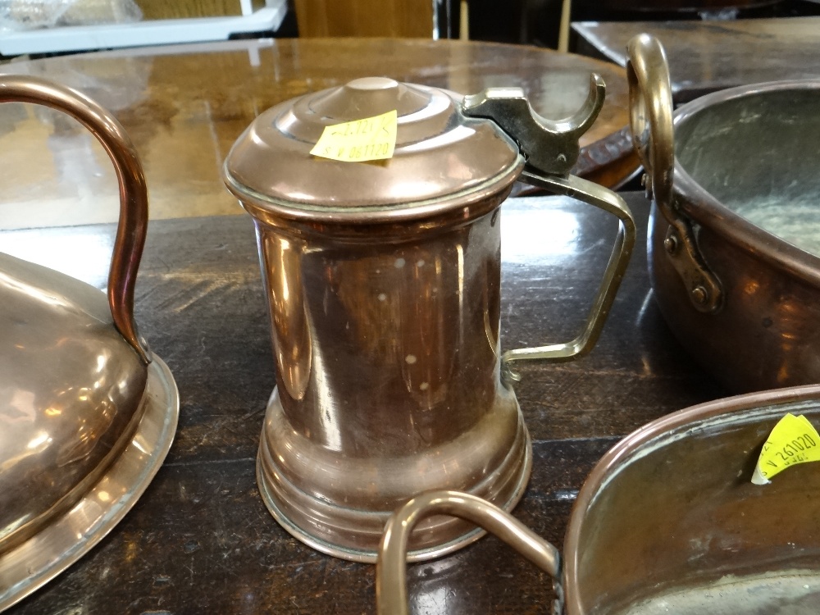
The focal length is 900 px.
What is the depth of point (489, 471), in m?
0.38
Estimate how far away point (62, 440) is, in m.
0.36
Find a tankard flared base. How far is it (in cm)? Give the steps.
Position in the image: (387, 483)
Opposite edges: (261, 495), (530, 468)
Size in pixels = sqrt((530 - 261)**2 + (495 - 468)**2) = 270 px
Actual size ~ 11.3 cm
Depth = focal length * actual size / size in pixels = 900 * 11.3 / 270 = 37.7 cm
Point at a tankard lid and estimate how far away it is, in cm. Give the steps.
Position in the image: (371, 185)
Opposite edges: (225, 161), (516, 146)
Size in pixels = sqrt((516 - 225)**2 + (161 - 146)**2) = 291 px
Actual size ~ 10.3 cm
Depth = focal length * actual size / size in pixels = 900 * 10.3 / 291 = 31.9 cm
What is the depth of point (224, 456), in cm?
42.3
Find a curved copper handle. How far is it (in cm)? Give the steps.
Position in the image: (663, 165)
Opposite edges: (636, 37), (700, 310)
Size in pixels = sqrt((700 - 636)**2 + (310 - 37)**2) = 280 px
Actual size ~ 11.8 cm
Depth = focal length * actual size / size in pixels = 900 * 11.8 / 280 = 37.9 cm
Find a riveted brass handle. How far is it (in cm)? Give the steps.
Position in the image: (557, 179)
Opposite edges: (517, 88), (589, 351)
Size in pixels = sqrt((589 - 517)**2 + (351 - 88)**2) = 273 px
Actual size ~ 10.6 cm
Depth = focal length * actual size / size in pixels = 900 * 10.6 / 273 = 34.9 cm
